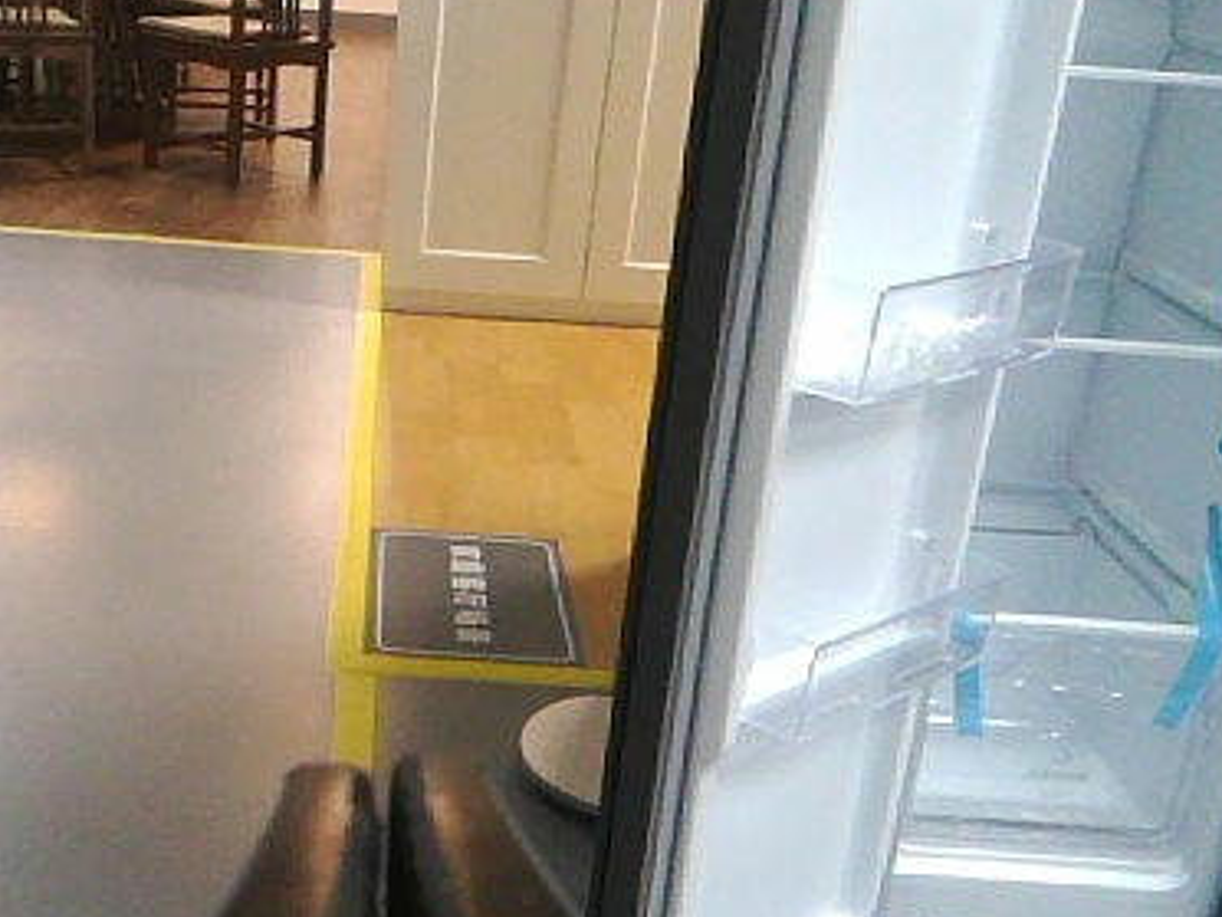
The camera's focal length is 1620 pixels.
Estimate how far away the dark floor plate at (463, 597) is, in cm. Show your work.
Actual span ≈ 29.1 cm
Edge pixels: (369, 592), (569, 603)
Apparent span = √((569 − 369)² + (603 − 592)²) = 200 px
Distance = focal length × actual span / apparent span = 1620 × 29.1 / 200 = 235.7 cm
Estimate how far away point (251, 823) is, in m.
1.776
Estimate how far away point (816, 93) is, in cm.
105.1
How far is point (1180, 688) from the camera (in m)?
1.582
